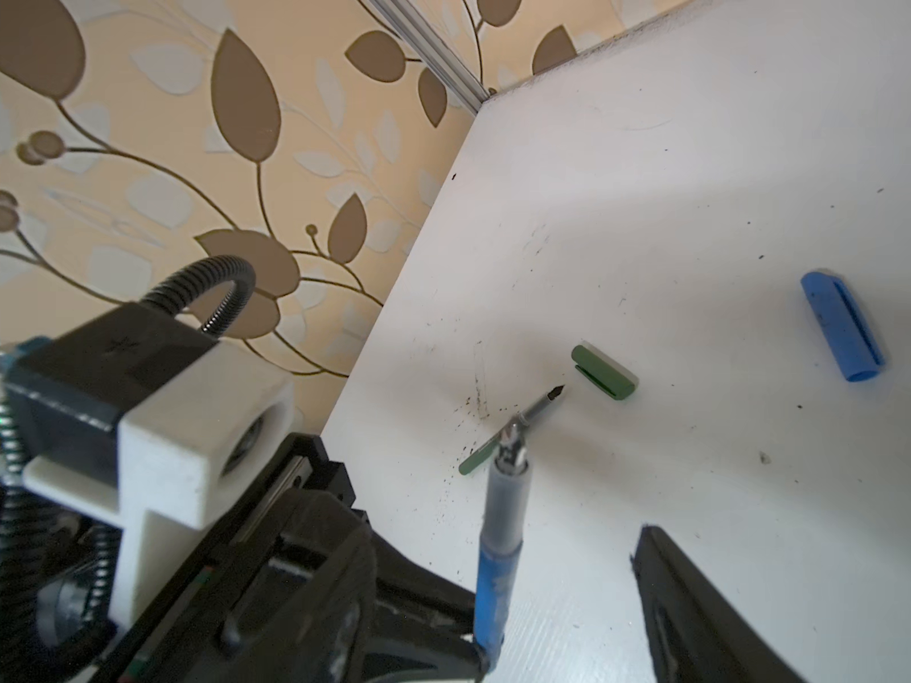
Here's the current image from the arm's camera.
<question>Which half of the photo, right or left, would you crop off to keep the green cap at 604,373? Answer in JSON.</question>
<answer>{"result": "left"}</answer>
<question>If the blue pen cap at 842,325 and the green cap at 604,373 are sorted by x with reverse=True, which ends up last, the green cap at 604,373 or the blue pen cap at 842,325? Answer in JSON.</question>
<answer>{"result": "the green cap"}</answer>
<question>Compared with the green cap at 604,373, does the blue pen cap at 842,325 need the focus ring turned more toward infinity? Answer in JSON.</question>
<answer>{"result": "no"}</answer>
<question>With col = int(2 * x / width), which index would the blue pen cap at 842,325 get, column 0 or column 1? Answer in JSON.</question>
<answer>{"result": "column 1"}</answer>
